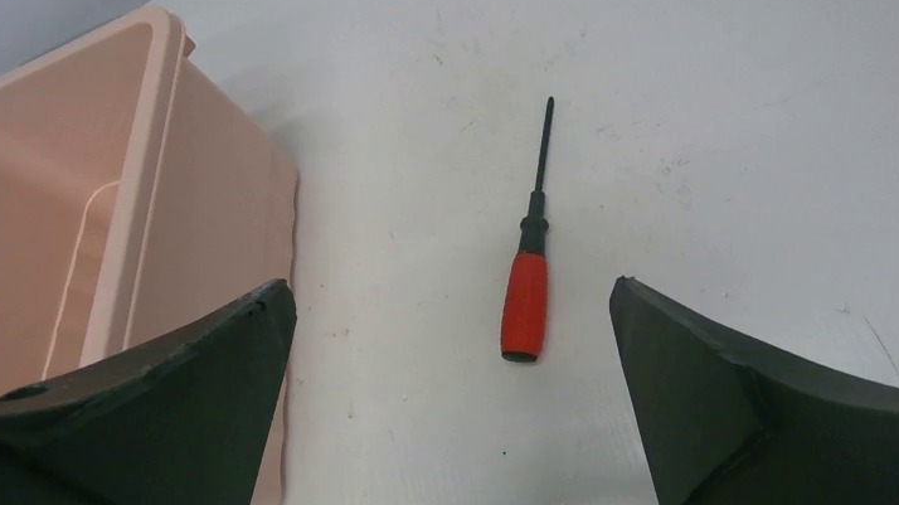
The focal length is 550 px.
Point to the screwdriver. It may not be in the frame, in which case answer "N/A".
(525,302)
